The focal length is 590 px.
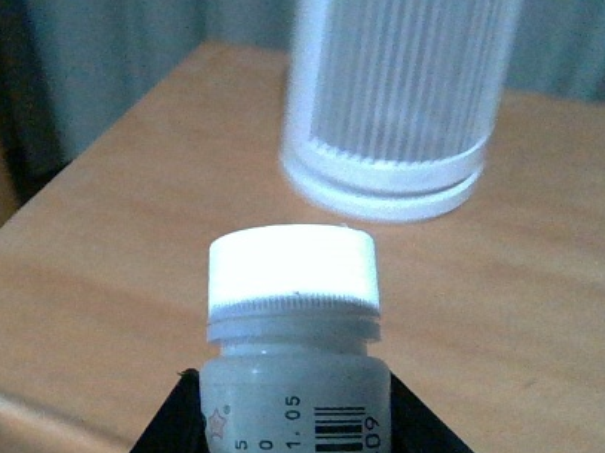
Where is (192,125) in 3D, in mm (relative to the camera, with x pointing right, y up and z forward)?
(-82, 75, 439)

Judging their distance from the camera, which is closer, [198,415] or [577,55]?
[198,415]

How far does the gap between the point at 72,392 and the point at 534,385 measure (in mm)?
208

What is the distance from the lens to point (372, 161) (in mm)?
342

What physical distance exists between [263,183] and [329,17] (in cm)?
11.9

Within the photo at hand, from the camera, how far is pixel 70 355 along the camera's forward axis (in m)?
0.268

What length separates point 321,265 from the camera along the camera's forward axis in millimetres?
86

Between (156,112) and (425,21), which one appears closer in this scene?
(425,21)

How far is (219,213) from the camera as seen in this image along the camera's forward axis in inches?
14.17

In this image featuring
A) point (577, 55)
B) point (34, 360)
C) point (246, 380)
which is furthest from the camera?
point (577, 55)

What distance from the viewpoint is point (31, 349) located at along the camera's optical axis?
270mm

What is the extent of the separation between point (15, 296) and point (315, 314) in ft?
0.863

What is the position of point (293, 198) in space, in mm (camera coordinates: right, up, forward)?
(-6, 17, 376)

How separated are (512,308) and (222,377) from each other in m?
0.261

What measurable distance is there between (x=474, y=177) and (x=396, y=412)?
0.309 metres

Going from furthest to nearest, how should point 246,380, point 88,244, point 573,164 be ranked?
point 573,164 → point 88,244 → point 246,380

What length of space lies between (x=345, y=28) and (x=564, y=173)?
0.197 m

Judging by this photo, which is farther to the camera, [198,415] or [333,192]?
[333,192]

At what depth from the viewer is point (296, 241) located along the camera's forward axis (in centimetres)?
8.6

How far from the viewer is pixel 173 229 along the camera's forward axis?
346 mm

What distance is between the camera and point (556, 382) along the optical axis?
27.7 cm

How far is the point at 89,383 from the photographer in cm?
25.7

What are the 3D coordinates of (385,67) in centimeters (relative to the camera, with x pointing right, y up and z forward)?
(4.1, 8.0, 30.9)
